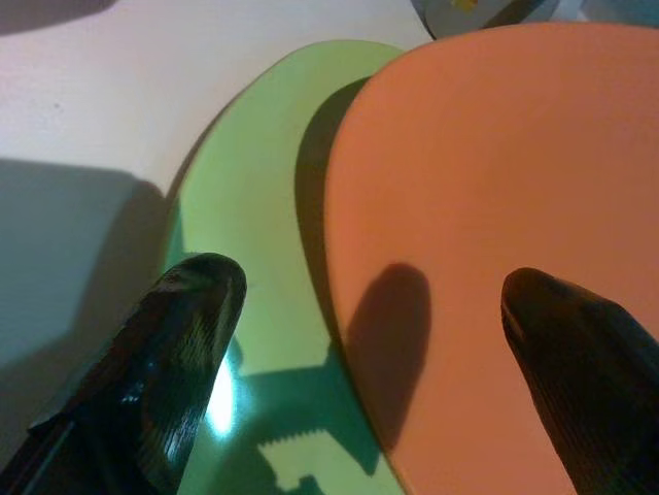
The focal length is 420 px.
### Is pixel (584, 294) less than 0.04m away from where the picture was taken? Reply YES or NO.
NO

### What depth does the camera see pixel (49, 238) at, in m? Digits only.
0.10

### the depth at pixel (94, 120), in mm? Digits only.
124

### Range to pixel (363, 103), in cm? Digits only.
13

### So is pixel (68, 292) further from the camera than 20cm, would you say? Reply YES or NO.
NO

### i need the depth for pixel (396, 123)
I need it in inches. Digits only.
5

